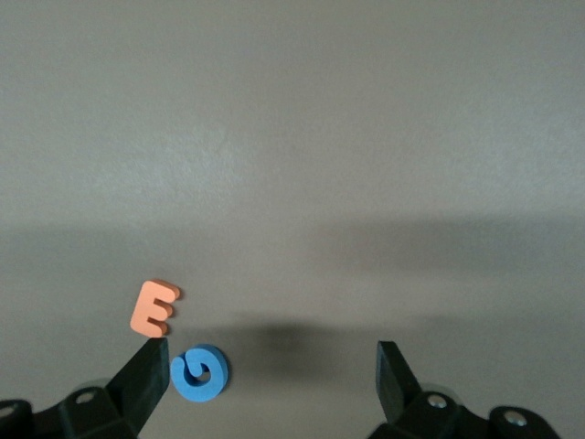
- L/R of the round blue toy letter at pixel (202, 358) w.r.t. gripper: left
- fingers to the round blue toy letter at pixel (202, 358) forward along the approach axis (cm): 3.7
